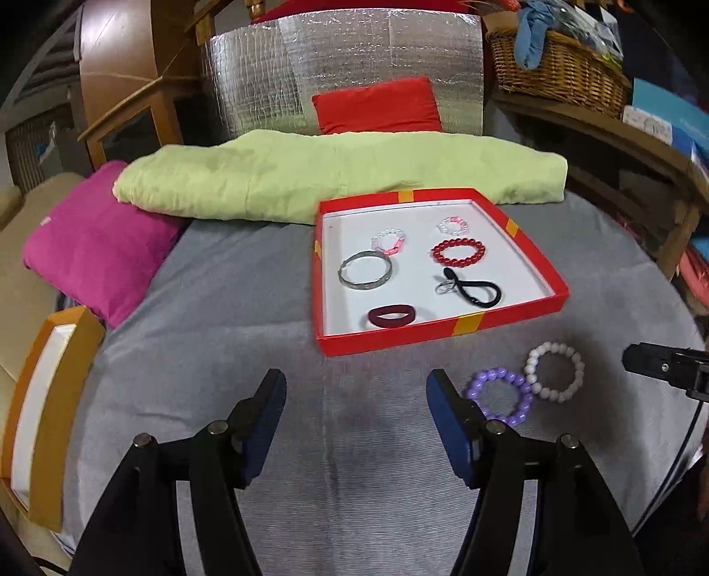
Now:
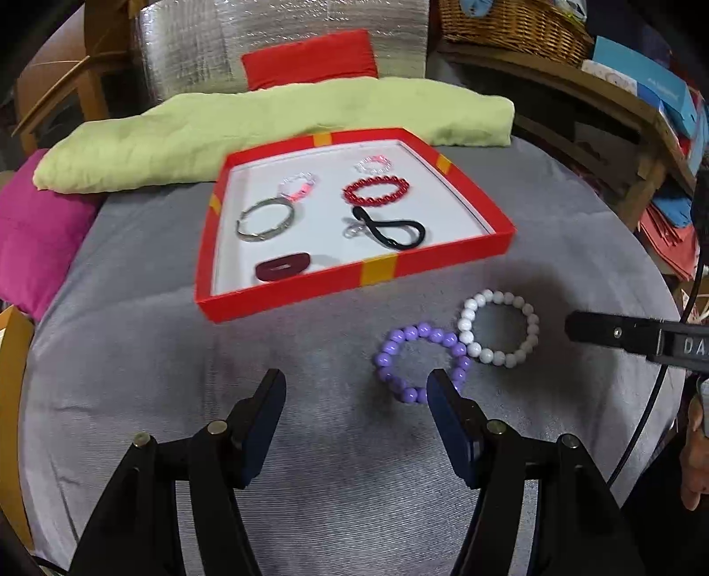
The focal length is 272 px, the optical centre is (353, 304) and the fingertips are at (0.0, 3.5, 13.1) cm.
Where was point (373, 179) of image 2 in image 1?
[455, 241]
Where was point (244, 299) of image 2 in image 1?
[359, 340]
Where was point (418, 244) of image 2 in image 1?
[495, 303]
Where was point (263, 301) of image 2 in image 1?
[374, 343]
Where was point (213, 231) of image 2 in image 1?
[319, 275]
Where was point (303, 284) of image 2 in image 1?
[410, 332]
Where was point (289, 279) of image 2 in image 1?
[401, 327]
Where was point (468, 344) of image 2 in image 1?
[532, 383]
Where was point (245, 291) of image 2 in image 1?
[362, 334]
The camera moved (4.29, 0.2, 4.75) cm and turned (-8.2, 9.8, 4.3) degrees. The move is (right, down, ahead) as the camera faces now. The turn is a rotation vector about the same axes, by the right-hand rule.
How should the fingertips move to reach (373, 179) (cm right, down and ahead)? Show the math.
Same point in image 1: (455, 241)
Lens distortion: too large to triangulate
Estimated depth ≈ 27.6 cm
Right of the camera ≈ 2.2 cm
Down from the camera ≈ -13.7 cm
From the fingertips = (right, down, depth) − fingertips = (2.2, -13.7, 27.6) − (0.0, 3.5, 13.1) = (2.2, -17.2, 14.5) cm
Between the fingers? no
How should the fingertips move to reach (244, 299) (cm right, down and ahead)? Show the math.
Same point in image 1: (359, 340)
Lens distortion: too large to triangulate
Estimated depth ≈ 17.9 cm
Right of the camera ≈ -7.6 cm
Down from the camera ≈ -0.3 cm
From the fingertips = (right, down, depth) − fingertips = (-7.6, -0.3, 17.9) − (0.0, 3.5, 13.1) = (-7.6, -3.8, 4.8) cm
Between the fingers? no
